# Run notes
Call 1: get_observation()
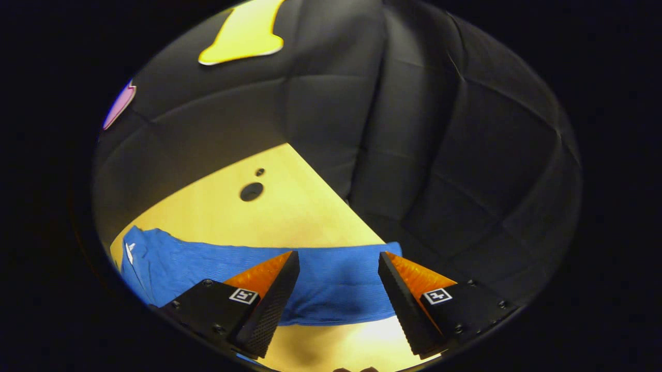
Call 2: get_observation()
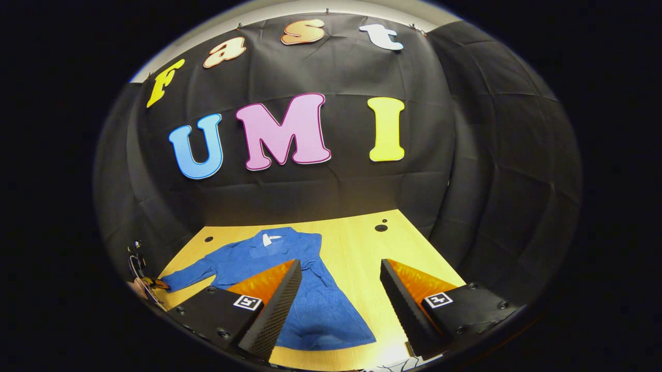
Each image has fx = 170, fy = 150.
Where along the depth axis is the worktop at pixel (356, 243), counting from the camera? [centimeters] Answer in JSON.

{"answer_cm": 59.5}

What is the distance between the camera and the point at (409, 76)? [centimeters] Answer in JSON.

{"answer_cm": 50.4}

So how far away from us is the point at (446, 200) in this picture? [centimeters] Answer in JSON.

{"answer_cm": 73.4}

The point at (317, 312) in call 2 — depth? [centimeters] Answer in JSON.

{"answer_cm": 29.7}

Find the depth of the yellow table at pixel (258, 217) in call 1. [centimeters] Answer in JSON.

{"answer_cm": 25.9}

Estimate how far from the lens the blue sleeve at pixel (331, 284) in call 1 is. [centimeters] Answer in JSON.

{"answer_cm": 17.3}

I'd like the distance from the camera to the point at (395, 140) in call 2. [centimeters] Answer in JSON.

{"answer_cm": 63.3}

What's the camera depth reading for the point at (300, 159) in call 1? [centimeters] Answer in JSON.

{"answer_cm": 38.2}

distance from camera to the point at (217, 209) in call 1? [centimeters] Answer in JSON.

{"answer_cm": 26.9}

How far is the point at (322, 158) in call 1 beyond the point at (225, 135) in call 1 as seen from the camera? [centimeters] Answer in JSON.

{"answer_cm": 22.5}

